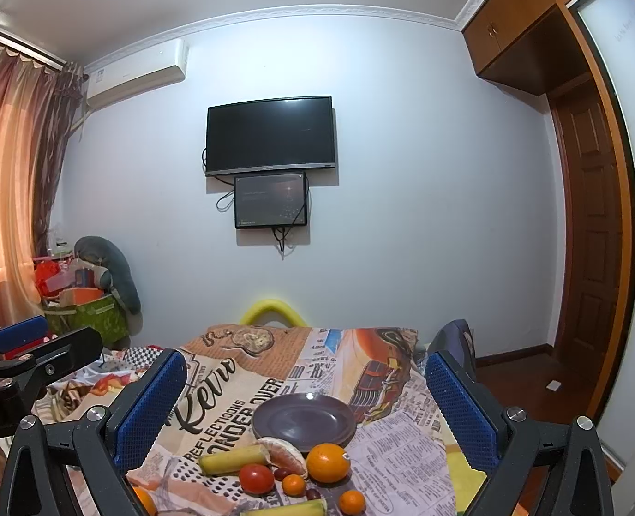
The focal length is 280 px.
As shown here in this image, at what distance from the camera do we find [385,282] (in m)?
1.590

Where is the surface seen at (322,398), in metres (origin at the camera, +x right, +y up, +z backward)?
(0.012, -0.294, -0.547)

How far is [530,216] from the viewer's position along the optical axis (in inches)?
61.60

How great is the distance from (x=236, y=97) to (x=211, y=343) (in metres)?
1.450

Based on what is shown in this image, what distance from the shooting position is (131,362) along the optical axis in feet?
2.976

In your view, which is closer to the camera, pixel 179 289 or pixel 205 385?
pixel 205 385

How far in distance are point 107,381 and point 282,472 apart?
0.437 m

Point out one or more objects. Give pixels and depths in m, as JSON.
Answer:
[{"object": "red tomato", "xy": [257, 478], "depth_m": 0.293}, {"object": "large orange", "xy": [327, 462], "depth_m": 0.325}]

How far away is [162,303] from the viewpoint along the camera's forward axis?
1586 millimetres

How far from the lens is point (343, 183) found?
1.547m

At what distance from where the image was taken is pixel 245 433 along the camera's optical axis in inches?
16.91

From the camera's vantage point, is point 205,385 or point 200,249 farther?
point 200,249

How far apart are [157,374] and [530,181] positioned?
2219 millimetres

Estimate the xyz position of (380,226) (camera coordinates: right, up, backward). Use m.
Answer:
(0.352, 0.178, -1.565)

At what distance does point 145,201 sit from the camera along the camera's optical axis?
1539mm

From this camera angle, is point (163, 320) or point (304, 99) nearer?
point (304, 99)

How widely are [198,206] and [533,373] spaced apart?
2453 mm

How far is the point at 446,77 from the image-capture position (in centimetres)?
148.4
